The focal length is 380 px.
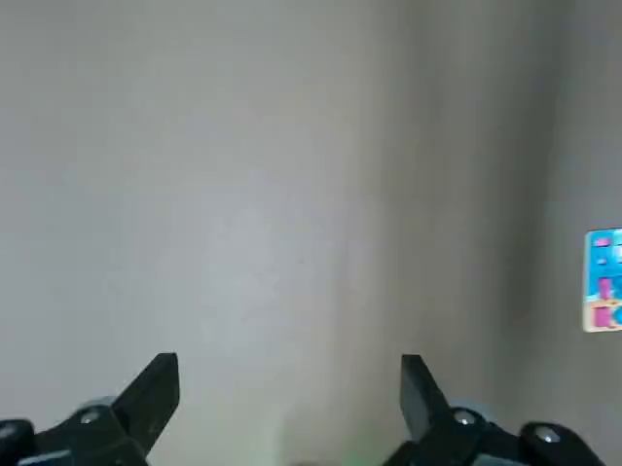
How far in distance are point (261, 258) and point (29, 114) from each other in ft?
1.463

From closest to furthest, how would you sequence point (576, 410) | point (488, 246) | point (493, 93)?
point (493, 93) < point (488, 246) < point (576, 410)

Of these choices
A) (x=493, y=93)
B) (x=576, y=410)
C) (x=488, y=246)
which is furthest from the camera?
(x=576, y=410)

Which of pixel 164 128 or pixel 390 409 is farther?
pixel 390 409

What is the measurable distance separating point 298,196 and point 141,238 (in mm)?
280

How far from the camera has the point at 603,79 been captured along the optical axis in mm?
574

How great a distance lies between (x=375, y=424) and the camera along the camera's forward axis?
687 mm

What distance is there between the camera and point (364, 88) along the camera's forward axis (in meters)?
0.592

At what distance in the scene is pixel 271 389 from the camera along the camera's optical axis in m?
0.686

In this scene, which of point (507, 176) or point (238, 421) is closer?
point (507, 176)

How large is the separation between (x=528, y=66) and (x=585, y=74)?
0.288ft

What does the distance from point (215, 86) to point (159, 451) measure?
26.94 inches

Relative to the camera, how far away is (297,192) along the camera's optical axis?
24.55 inches

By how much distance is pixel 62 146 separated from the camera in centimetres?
62.5

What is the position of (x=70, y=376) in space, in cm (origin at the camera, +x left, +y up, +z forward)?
(45.1, -27.1, 70.0)

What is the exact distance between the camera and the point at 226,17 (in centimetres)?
58.2

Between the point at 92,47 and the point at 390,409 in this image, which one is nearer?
the point at 92,47

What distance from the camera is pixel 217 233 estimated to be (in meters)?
0.641

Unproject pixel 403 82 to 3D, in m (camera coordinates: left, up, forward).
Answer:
(-0.144, 0.235, 0.588)

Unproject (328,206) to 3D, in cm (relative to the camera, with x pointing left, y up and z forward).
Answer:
(-2.9, 4.3, 62.5)

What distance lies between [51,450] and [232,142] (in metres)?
0.563

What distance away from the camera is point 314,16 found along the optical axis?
1.892ft

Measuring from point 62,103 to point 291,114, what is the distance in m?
0.374
